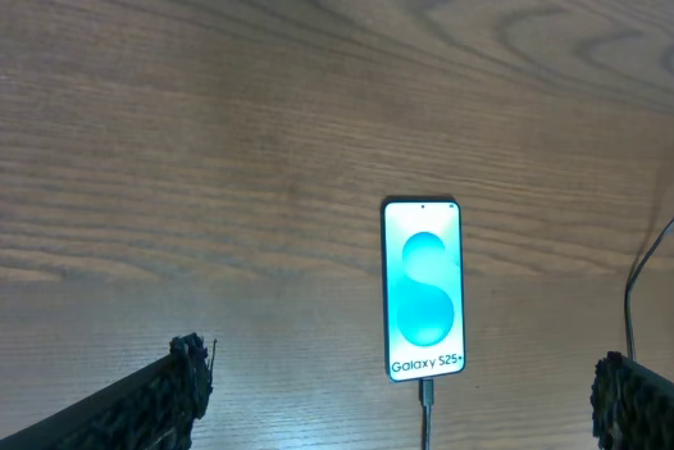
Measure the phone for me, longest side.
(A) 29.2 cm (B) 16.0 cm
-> B
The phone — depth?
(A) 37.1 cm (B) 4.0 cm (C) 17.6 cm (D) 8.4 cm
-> A
